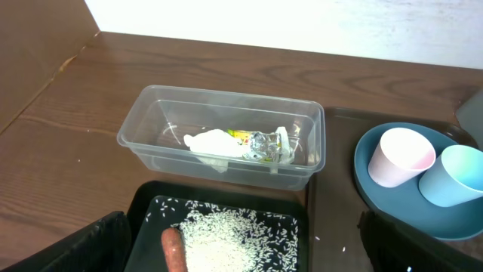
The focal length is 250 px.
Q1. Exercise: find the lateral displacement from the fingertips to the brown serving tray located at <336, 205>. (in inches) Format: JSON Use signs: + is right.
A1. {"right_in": 6.0}

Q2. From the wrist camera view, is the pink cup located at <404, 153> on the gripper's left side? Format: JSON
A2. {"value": false}

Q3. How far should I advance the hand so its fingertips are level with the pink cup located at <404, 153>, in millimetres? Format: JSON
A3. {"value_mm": 259}

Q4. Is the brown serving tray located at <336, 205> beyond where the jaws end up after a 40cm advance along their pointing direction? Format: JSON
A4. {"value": false}

